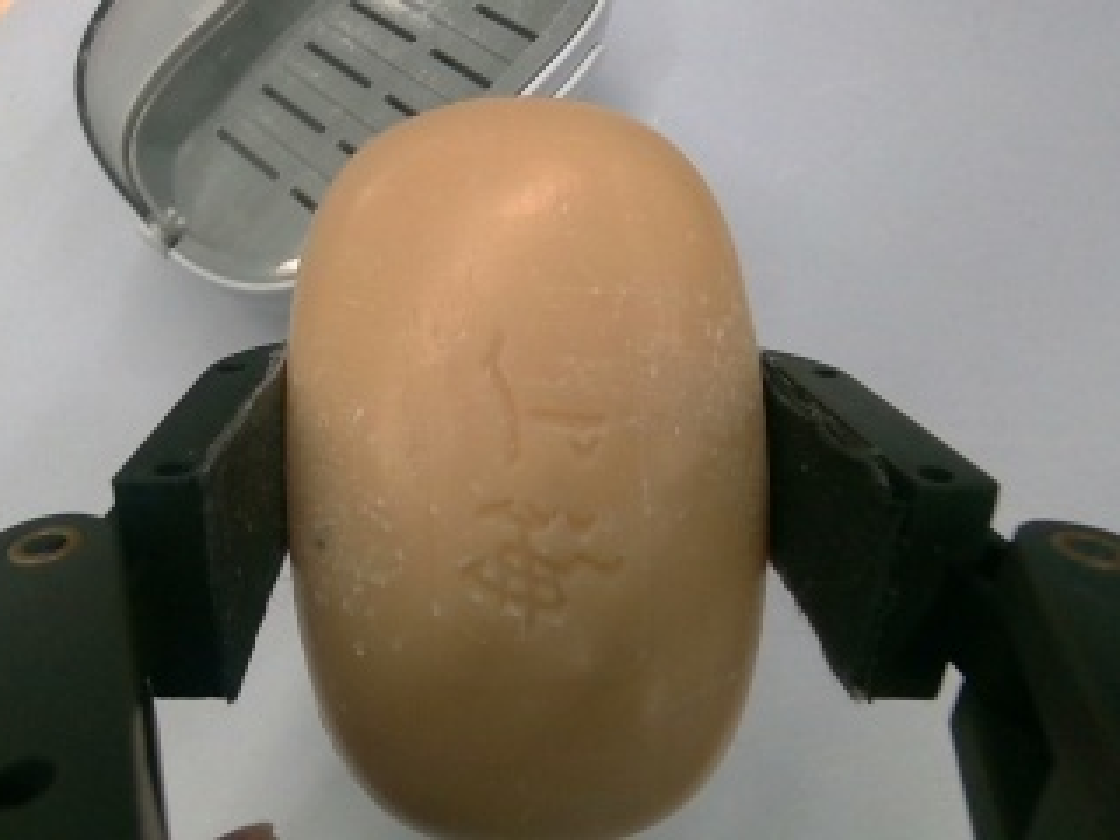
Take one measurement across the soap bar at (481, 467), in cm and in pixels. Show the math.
True span ≈ 5.5 cm
Endpoints: (288, 467), (764, 467)
Apparent span = 764 - 288 = 476 px
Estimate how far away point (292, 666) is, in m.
0.200
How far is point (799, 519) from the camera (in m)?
0.088
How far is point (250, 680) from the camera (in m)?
0.199
